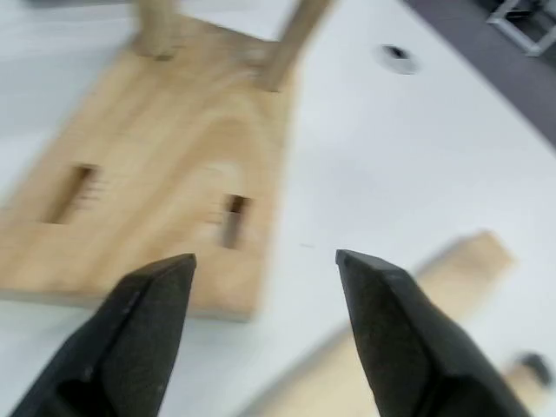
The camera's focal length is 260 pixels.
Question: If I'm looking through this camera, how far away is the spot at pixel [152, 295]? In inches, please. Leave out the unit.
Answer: 2.7

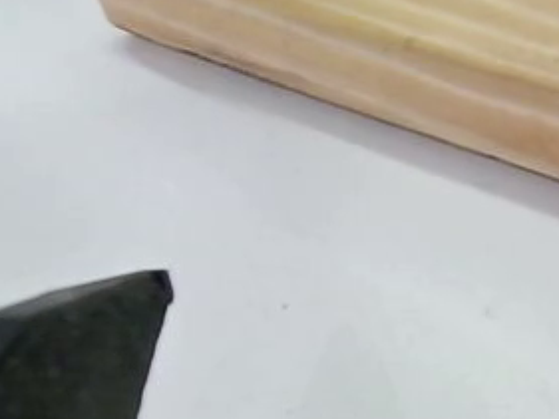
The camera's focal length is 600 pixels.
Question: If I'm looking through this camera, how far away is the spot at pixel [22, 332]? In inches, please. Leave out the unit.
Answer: 2.7

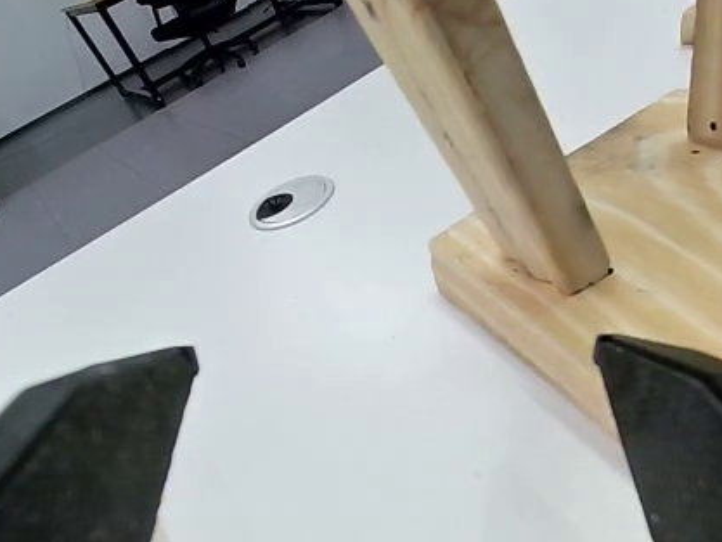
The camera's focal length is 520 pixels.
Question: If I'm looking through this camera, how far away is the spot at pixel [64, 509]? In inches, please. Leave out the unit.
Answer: 2.3

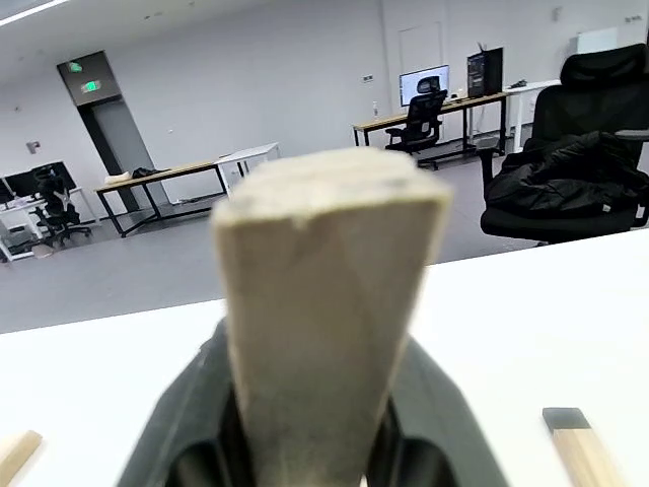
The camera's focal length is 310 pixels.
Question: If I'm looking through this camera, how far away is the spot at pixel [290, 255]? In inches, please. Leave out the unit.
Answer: 1.8

